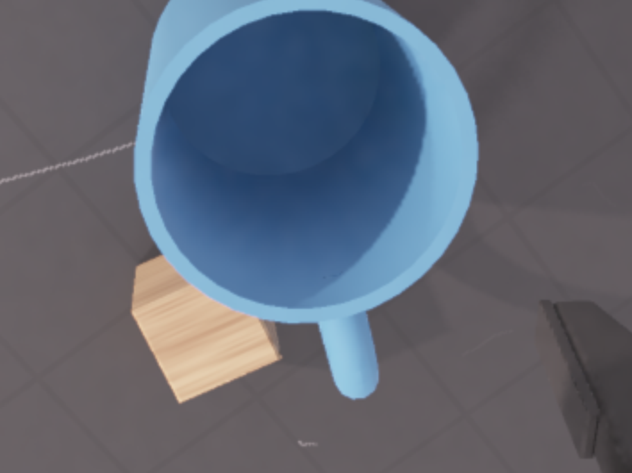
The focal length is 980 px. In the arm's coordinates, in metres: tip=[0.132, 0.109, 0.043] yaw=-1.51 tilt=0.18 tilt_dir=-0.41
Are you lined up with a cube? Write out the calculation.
Cube: pixel (197, 332)
Spot straight below the gripper: (220, 97)
Error right in the image: about -0.008 m
Error up in the image: about -0.056 m
Image right, in the arm's axes = (cos(yaw), sin(yaw)) = (cos(-1.51), sin(-1.51)) = (0.061, -0.998)
Image up, in the arm's axes = (-sin(yaw), cos(yaw)) = (0.998, 0.061)
Move = error right * image right + error up * image up = -0.008 * (0.061, -0.998) + (-0.056) * (0.998, 0.061) = (-0.056, 0.005) m
Goal = tip + move = (0.132, 0.109) + (-0.056, 0.005) = (0.076, 0.114) m
Distance to move = sqrt((-0.056)^2 + 0.005^2) = 0.056 m
Lined up (within 0.02 m)? 0.056 >= 0.02, so no
